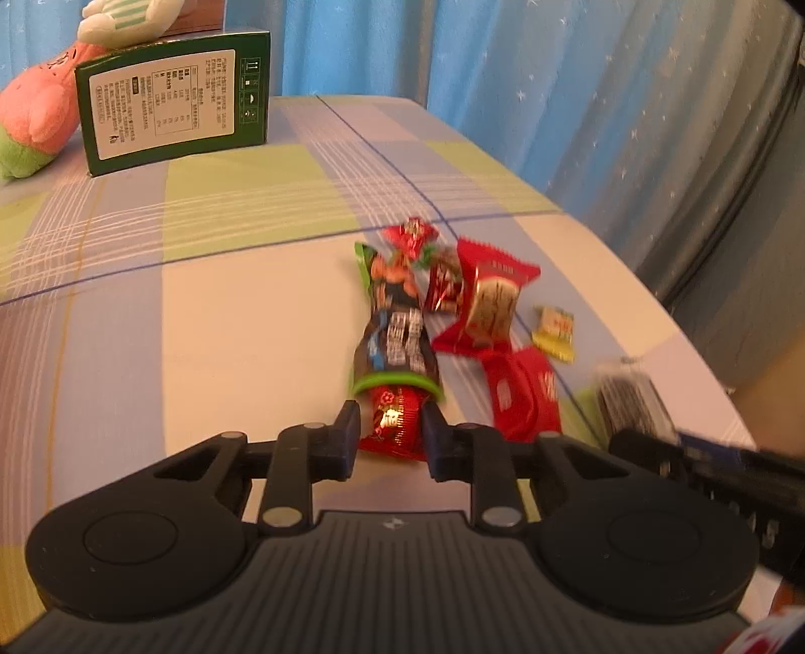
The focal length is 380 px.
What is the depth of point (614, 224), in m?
0.917
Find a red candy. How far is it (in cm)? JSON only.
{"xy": [493, 275], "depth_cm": 20.1}
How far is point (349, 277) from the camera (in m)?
0.242
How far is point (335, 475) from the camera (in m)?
0.093
